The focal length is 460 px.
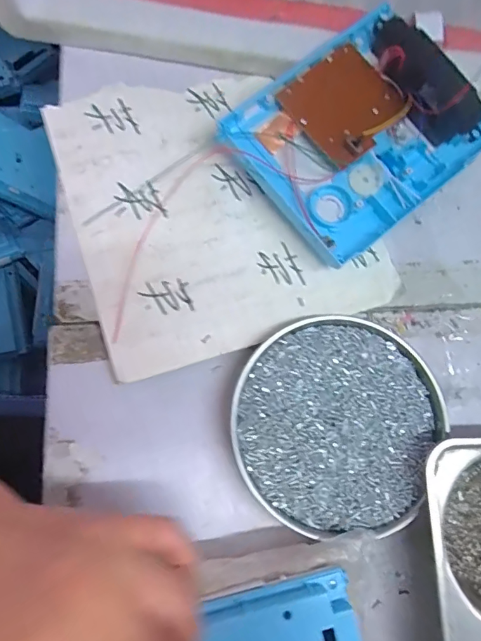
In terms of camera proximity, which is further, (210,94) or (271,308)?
(210,94)

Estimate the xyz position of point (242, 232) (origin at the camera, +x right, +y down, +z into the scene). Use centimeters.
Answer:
(0.1, -6.4, 33.5)

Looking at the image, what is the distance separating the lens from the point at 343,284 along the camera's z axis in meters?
0.326

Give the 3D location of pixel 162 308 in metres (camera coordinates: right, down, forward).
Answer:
(-0.053, -0.008, 0.312)

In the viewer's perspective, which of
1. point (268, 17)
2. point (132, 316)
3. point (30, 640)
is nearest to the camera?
point (30, 640)

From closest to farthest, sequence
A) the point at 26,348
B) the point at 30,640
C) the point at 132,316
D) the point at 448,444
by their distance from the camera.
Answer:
the point at 30,640 → the point at 448,444 → the point at 132,316 → the point at 26,348

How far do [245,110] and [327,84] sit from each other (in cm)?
6.2

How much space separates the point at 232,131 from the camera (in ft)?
1.057

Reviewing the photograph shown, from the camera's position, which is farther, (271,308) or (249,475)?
(271,308)

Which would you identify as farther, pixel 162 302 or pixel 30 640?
pixel 162 302

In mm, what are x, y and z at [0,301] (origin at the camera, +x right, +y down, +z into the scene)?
(-334, -27, 634)

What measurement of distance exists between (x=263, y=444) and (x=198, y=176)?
19.8 centimetres

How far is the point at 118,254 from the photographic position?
32.2 cm

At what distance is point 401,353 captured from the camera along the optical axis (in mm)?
307

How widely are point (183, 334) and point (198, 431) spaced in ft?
0.217

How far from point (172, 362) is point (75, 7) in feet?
0.927

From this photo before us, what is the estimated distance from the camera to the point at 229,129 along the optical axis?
12.61 inches

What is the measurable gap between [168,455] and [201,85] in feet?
0.923

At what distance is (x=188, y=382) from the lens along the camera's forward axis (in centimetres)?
31.1

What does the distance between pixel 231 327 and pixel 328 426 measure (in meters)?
0.091

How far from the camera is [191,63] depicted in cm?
36.5

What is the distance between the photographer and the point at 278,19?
0.358 m

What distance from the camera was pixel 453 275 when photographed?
13.34 inches
